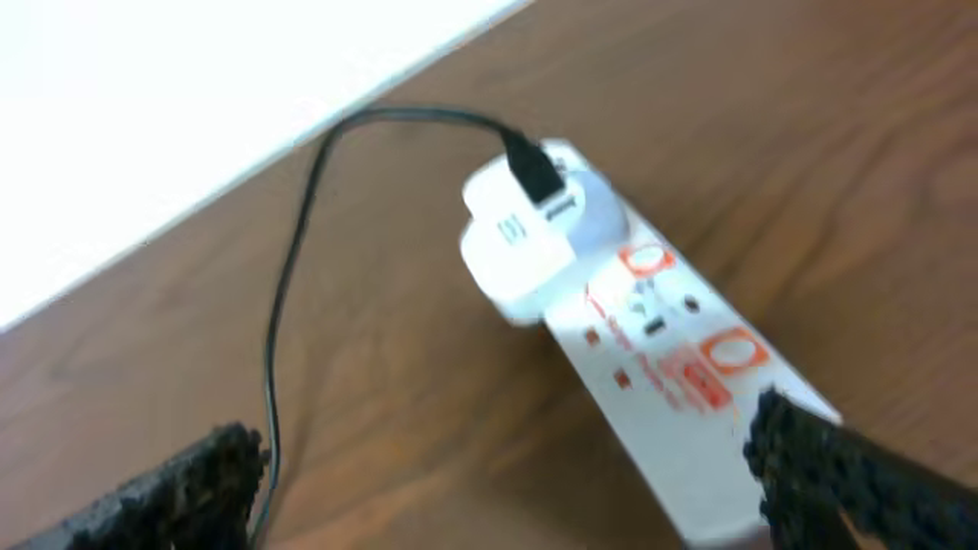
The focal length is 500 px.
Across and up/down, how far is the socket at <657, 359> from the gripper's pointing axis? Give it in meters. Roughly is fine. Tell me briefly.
Move the gripper 0.07 m right and 0.04 m down.

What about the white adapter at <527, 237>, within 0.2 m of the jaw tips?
Yes.

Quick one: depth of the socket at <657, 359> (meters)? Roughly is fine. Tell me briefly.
Somewhere near 0.19 m.

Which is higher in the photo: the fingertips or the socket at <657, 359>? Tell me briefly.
The socket at <657, 359> is higher in the photo.

